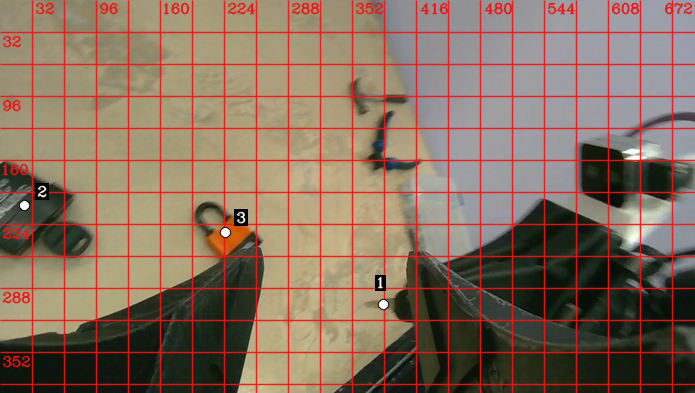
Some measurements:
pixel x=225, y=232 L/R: left
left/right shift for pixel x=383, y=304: 5.4cm to the right
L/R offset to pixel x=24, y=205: 22.8cm to the left
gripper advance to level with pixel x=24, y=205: 8.4cm
